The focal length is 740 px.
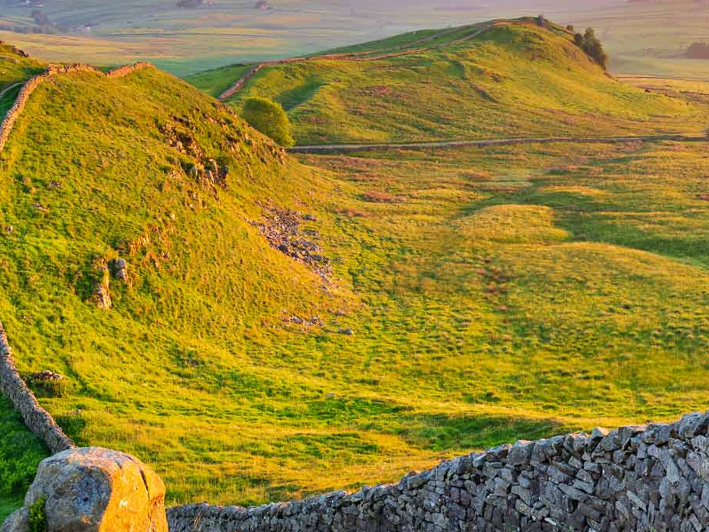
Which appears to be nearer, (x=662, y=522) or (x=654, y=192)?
(x=662, y=522)

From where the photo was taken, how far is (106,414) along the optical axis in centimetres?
2634

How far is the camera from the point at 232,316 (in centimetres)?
4149

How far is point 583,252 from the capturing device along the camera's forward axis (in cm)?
5857

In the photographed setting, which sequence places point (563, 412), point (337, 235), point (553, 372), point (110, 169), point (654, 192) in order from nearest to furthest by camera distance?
1. point (563, 412)
2. point (553, 372)
3. point (110, 169)
4. point (337, 235)
5. point (654, 192)

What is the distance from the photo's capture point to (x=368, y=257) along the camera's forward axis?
56.8 m

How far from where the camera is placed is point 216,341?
3855cm

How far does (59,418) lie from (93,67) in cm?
4988

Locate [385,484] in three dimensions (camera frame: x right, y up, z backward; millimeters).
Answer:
(781, -5277, -18481)

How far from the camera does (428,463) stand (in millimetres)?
24209

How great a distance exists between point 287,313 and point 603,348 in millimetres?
18077

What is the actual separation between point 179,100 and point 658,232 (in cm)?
4511

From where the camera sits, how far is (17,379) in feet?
87.4

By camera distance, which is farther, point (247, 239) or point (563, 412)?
point (247, 239)

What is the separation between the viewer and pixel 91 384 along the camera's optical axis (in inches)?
1141

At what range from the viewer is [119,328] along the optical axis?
115 ft

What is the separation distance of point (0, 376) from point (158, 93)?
45892mm

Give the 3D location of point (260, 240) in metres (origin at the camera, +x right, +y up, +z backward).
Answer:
(-6.35, 1.81, -51.43)

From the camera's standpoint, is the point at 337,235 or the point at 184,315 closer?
the point at 184,315

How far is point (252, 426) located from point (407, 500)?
1281cm

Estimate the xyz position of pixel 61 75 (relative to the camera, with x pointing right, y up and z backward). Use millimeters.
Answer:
(-23330, 15286, -59850)

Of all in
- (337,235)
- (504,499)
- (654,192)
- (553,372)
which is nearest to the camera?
(504,499)

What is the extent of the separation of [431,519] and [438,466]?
46.1 inches
